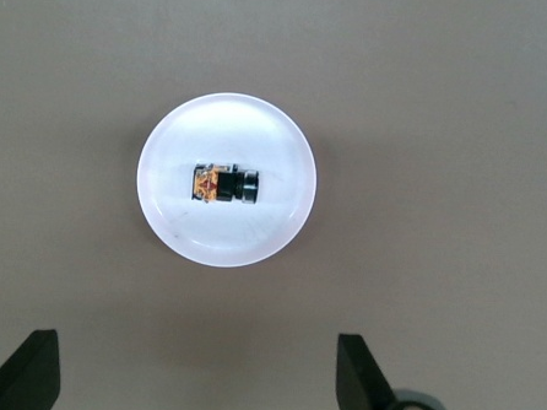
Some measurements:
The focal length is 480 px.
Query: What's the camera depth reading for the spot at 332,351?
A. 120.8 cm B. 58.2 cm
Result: B
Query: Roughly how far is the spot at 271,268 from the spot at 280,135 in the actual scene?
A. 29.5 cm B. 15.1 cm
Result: B
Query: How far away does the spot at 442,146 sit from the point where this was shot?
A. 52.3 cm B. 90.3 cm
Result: A
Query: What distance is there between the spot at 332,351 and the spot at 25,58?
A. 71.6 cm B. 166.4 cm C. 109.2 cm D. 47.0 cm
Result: D
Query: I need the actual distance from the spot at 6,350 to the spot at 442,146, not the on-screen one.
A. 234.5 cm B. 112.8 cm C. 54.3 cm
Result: C
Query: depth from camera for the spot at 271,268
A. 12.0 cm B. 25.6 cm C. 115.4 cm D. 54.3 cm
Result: D
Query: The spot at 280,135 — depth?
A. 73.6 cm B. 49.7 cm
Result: B
